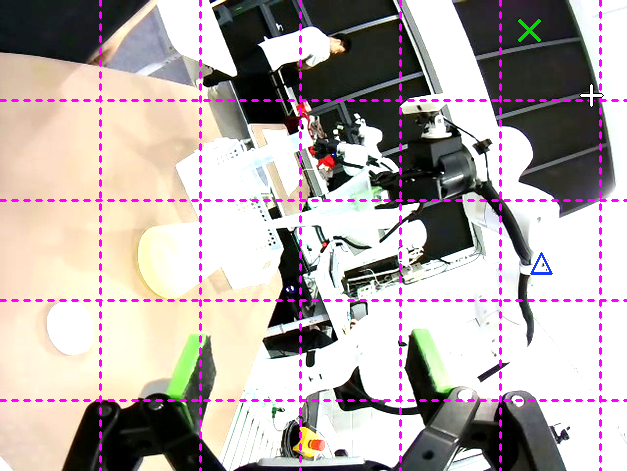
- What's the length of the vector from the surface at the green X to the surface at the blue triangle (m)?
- 4.859m
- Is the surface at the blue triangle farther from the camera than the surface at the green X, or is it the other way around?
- the surface at the green X
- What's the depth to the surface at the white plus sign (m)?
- 3.657m
